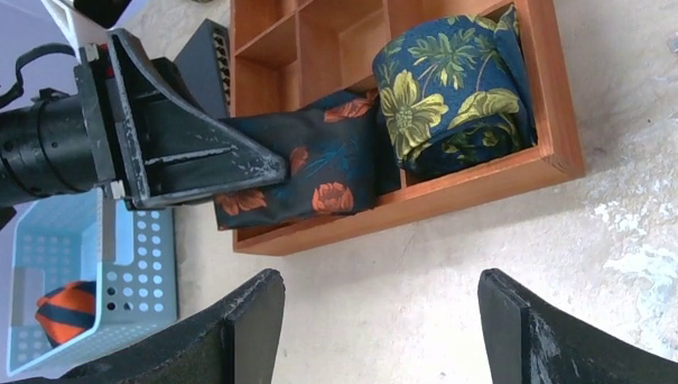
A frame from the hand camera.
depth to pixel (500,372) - 118 mm
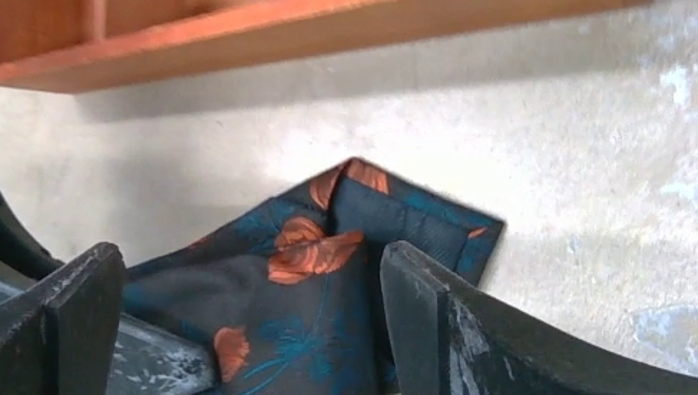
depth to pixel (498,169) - 196 mm
